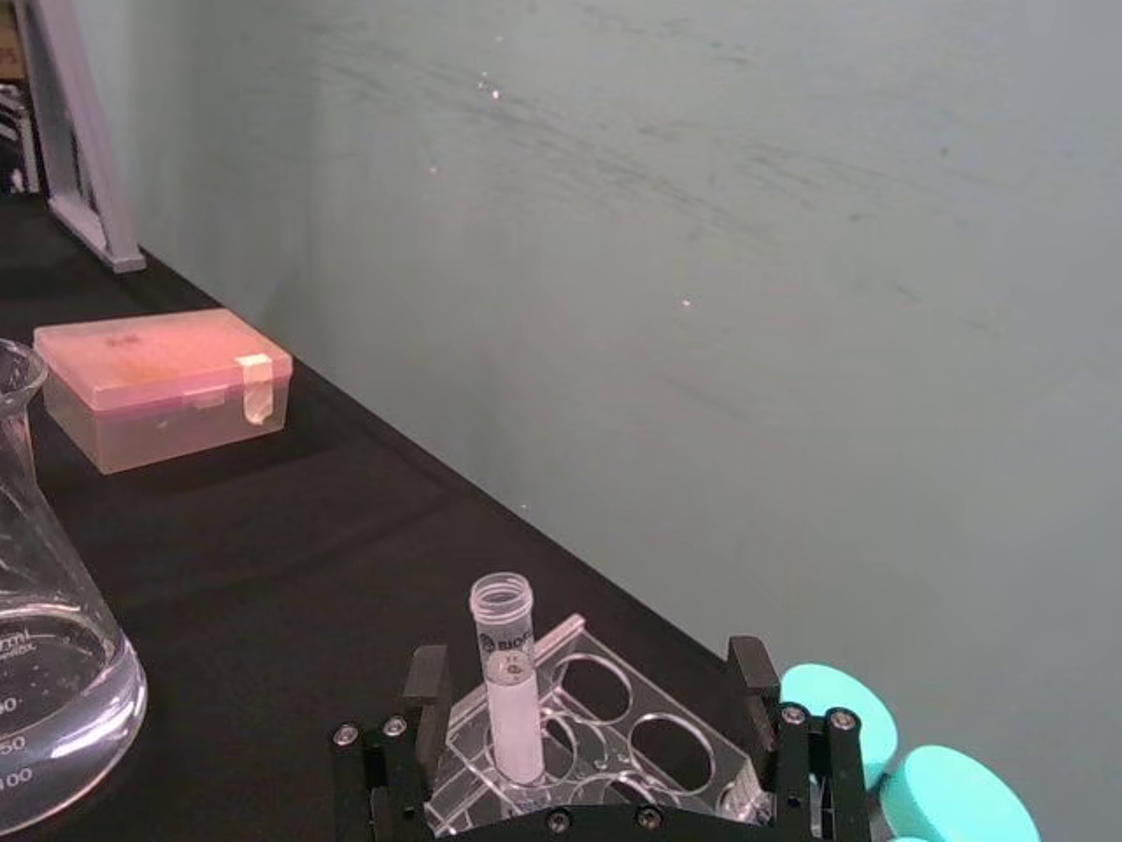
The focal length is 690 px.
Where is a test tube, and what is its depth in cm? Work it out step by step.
Position in the image: (502, 676)
Endpoints: (499, 572), (514, 780)
Size in the image = √((514 - 499)² + (780 - 572)²) = 209 px
Actual size ≈ 6.8 cm
Distance = focal length · actual size / size in the image = 690 · 6.8 / 209 = 22.4 cm
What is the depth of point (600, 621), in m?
0.377
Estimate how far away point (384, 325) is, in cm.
99.6
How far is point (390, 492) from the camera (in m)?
0.428
